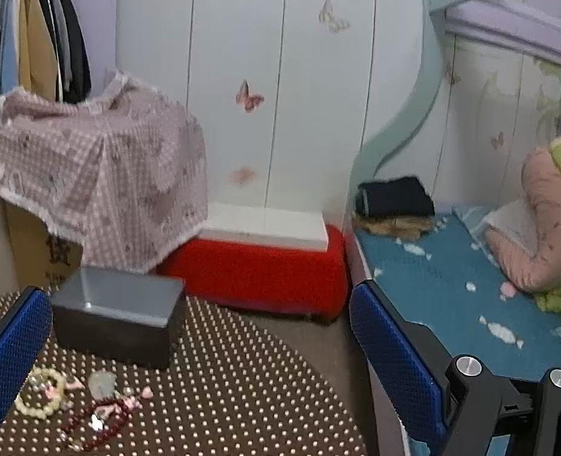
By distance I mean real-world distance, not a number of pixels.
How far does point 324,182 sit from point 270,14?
2.590 ft

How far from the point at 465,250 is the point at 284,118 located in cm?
96.9

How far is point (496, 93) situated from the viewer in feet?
4.968

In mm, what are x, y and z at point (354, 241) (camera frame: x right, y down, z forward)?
(305, 59, 1534)

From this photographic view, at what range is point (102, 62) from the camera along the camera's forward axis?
142.7 cm

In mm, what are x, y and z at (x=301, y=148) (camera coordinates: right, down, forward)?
(101, -352, 1668)

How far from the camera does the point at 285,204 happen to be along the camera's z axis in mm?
1774

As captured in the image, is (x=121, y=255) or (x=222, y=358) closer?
(x=222, y=358)

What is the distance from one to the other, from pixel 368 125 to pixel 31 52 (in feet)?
4.669

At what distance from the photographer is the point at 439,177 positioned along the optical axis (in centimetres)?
169.1

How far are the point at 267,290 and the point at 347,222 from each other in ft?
1.576

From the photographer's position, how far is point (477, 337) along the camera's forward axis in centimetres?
93.6

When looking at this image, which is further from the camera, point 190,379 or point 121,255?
point 121,255

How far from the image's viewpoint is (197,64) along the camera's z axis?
1517 millimetres

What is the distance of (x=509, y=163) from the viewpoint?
5.367ft

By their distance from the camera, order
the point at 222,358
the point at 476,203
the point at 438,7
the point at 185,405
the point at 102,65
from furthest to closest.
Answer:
the point at 476,203
the point at 102,65
the point at 438,7
the point at 222,358
the point at 185,405

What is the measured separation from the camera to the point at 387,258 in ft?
4.339

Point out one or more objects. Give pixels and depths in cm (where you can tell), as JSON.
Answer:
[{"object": "pale stone pendant", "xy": [103, 383], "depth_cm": 34.3}, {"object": "open grey box", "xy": [118, 317], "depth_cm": 35.9}, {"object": "blue mattress", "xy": [507, 329]}, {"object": "cream bead bracelet", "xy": [42, 393]}, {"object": "cloth-covered carton", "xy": [100, 165], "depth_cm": 90.8}, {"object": "dark red bead bracelet", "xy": [97, 429]}]
